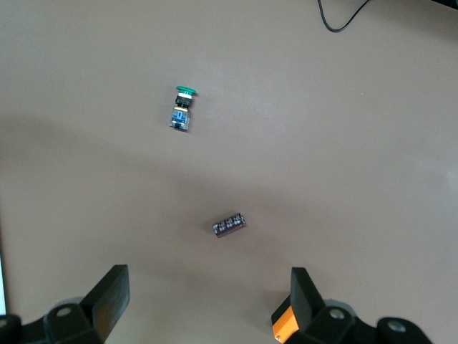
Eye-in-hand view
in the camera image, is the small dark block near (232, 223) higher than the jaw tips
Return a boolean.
true
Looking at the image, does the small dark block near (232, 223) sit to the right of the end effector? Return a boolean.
true
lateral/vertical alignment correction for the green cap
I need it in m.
0.074 to the left, 0.172 up
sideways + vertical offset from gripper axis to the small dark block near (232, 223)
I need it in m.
0.019 to the right, 0.087 down
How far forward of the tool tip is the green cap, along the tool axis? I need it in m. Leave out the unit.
0.374
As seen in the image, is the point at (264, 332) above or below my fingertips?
below
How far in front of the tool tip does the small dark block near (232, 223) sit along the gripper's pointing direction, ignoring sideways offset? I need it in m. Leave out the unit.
0.385
